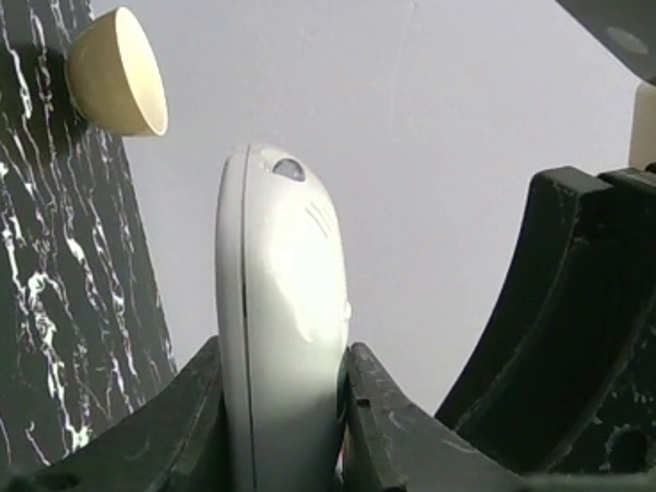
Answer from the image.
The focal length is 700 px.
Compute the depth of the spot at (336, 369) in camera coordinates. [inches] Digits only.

4.3

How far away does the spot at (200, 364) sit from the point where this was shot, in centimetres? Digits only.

12.2

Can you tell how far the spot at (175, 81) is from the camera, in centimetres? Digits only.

78.1

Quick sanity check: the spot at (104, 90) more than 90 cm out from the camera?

no

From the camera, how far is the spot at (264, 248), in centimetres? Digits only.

9.9

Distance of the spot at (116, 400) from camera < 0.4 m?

no

